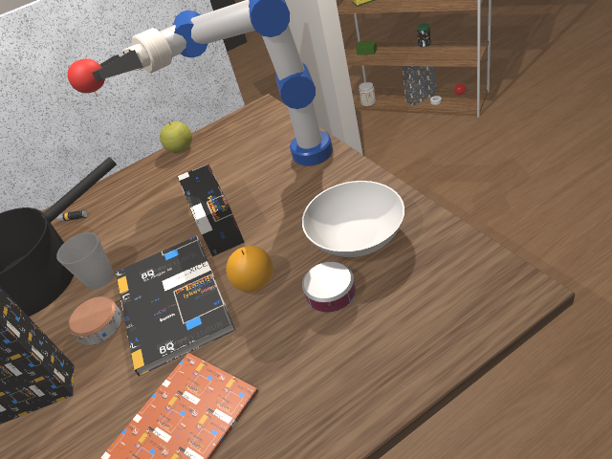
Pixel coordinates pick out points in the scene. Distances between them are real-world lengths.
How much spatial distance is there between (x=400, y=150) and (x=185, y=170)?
1.548 m

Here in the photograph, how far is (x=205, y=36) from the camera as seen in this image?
1038mm

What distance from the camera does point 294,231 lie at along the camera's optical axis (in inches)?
39.56

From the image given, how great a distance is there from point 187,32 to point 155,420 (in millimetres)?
724

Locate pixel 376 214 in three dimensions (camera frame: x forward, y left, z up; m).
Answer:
(0.977, -0.130, 0.027)

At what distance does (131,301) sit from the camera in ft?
3.076

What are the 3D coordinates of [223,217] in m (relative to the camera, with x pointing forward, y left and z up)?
(0.959, 0.150, 0.022)

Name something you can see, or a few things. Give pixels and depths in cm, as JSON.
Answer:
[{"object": "cup", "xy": [89, 267], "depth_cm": 96.3}, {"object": "box", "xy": [210, 209], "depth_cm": 95.1}]

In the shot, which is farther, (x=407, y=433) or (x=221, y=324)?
(x=221, y=324)

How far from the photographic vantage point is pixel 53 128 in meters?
1.409

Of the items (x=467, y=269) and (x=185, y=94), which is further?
(x=185, y=94)

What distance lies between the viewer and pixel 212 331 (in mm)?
849

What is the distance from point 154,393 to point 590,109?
244.3cm

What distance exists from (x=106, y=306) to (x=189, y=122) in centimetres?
83.5

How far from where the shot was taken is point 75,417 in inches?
31.88

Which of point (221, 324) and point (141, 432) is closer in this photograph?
point (141, 432)

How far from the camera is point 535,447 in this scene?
1470mm

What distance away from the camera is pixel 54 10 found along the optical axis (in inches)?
50.18
